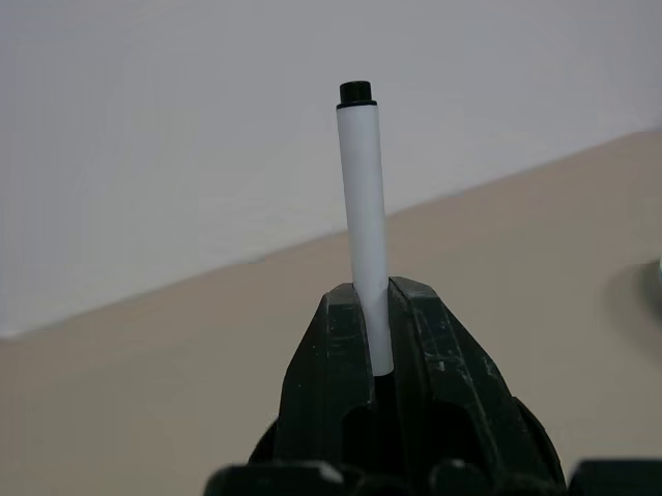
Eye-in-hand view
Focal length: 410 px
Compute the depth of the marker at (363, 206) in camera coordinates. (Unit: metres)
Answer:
It's roughly 0.089m from the lens.
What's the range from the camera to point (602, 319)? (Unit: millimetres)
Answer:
Roughly 310mm.
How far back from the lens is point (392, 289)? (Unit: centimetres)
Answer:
Looks like 8.9cm.
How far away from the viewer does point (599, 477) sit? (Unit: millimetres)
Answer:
The camera is 48mm from point (599, 477).
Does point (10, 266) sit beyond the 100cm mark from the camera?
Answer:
No
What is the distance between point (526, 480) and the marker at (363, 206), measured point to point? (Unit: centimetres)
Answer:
Roughly 5.7cm.
